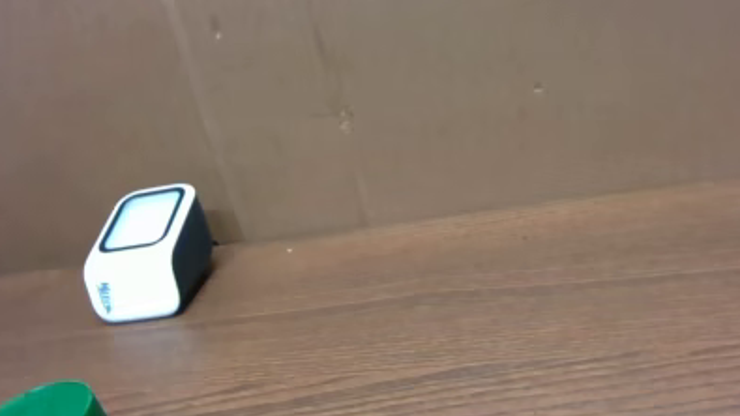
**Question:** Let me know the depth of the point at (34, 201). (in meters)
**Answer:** 0.740 m

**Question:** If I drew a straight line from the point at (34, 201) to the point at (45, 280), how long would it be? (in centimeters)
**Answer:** 9.4 cm

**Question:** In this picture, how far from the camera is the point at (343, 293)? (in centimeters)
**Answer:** 52.9 cm

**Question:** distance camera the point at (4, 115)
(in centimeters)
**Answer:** 70.1 cm

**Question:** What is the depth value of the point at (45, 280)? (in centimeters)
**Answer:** 73.2 cm

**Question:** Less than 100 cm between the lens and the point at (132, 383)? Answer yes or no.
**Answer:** yes

